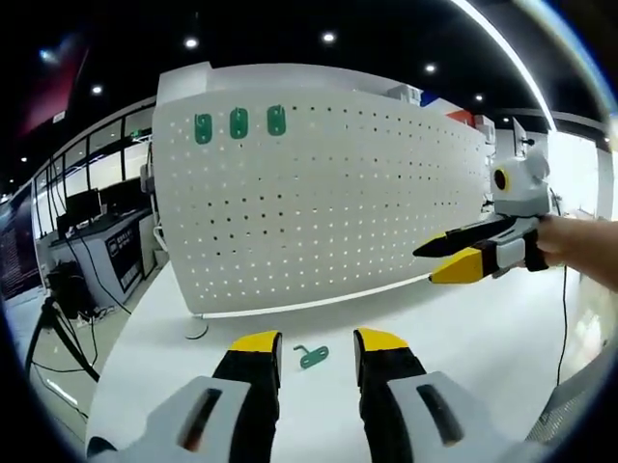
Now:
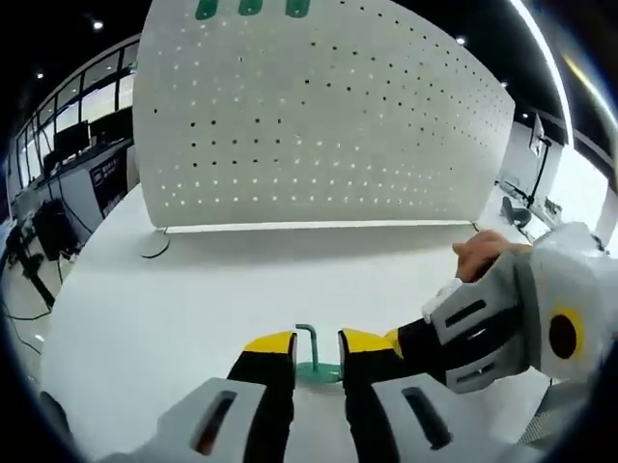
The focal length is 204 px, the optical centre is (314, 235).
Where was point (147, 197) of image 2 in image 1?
[184, 291]
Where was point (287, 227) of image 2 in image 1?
[301, 306]
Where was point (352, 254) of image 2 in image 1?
[356, 321]
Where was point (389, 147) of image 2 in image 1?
[373, 228]
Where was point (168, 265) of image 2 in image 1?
[211, 345]
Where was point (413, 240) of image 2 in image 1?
[408, 297]
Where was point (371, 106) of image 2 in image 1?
[351, 201]
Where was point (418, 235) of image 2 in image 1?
[413, 291]
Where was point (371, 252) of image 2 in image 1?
[371, 316]
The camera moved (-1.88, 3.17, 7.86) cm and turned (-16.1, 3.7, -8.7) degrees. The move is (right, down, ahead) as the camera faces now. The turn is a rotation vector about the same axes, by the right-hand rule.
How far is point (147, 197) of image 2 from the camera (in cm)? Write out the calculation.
Match in image 1: (184, 291)
Lens distortion: too large to triangulate
Depth ≈ 20.8 cm
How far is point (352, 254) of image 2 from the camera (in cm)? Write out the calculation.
Match in image 1: (356, 321)
Lens distortion: too large to triangulate
Depth ≈ 26.9 cm
